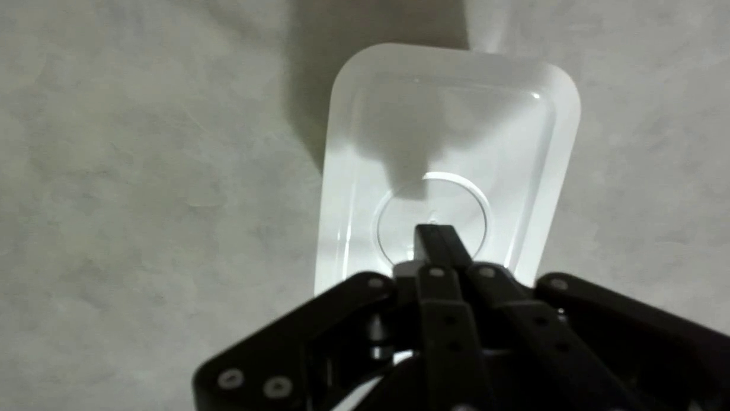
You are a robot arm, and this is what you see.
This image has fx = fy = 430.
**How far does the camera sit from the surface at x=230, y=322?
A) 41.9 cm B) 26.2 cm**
A)

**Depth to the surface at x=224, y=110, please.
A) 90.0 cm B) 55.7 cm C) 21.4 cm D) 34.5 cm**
D)

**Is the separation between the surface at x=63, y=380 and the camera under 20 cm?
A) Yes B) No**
B)

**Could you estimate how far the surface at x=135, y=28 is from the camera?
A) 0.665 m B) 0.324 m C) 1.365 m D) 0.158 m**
B)

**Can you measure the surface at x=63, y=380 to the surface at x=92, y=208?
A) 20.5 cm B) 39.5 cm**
A)

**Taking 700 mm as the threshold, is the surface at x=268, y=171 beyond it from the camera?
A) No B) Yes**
A)

